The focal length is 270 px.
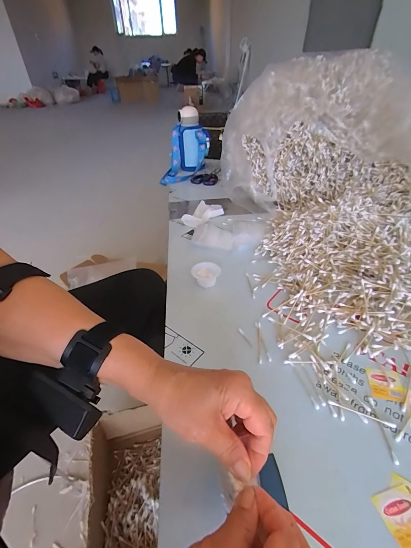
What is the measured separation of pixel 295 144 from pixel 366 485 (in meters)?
0.687

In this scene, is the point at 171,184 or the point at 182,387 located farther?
the point at 171,184

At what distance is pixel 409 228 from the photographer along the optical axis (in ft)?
1.777

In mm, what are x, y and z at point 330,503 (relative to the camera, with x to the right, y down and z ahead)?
(123, 225, 269)

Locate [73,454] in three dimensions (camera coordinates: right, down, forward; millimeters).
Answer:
(-338, 463, 702)

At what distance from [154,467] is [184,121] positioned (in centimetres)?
103.4

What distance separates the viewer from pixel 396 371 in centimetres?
37.1

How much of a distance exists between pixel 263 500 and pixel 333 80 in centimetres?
84.6

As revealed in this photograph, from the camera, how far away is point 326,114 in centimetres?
65.5

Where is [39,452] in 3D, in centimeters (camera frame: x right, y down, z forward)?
(-19.9, 21.5, 33.0)

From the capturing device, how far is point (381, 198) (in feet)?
2.198

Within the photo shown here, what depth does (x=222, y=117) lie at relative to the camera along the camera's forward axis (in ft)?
3.413

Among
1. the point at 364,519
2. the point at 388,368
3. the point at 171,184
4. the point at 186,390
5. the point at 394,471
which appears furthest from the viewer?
the point at 171,184

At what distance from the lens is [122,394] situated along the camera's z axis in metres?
0.675

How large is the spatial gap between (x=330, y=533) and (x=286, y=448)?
0.249 ft

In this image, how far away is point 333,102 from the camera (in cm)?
65.0

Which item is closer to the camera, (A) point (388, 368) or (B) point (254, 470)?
(B) point (254, 470)

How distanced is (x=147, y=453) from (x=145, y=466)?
36 millimetres

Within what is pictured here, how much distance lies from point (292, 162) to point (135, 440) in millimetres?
824

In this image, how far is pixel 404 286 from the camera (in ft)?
1.464

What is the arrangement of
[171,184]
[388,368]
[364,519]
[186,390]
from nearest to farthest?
[186,390], [364,519], [388,368], [171,184]

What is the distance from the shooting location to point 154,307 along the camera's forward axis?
1.609ft
